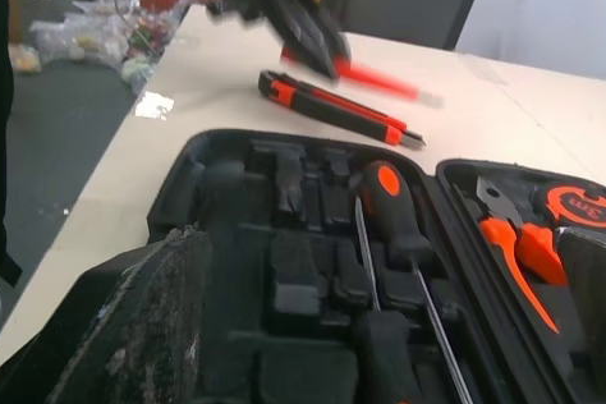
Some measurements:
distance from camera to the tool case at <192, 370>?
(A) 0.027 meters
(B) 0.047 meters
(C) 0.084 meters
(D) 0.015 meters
C
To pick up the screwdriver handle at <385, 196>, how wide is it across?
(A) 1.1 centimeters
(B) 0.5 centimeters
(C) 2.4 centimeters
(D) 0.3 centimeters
C
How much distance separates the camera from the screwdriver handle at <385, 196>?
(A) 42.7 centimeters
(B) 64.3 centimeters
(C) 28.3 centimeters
C
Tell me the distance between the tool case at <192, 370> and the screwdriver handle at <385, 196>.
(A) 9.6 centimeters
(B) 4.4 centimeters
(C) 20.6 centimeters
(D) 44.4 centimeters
C
